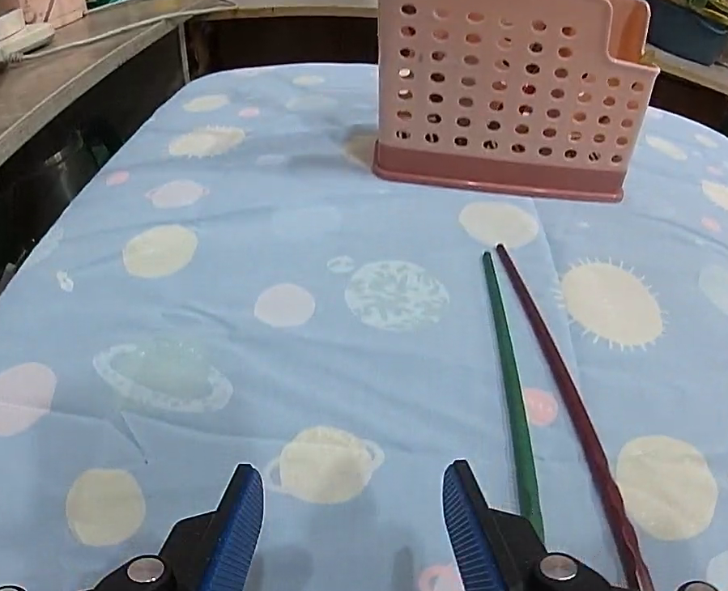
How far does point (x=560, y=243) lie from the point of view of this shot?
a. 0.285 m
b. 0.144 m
a
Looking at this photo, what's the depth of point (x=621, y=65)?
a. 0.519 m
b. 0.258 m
b
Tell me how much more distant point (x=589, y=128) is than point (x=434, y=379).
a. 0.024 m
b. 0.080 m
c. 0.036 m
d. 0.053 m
b
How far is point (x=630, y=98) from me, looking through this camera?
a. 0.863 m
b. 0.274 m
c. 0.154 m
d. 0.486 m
b
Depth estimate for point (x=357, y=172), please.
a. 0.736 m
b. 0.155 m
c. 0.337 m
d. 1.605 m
c
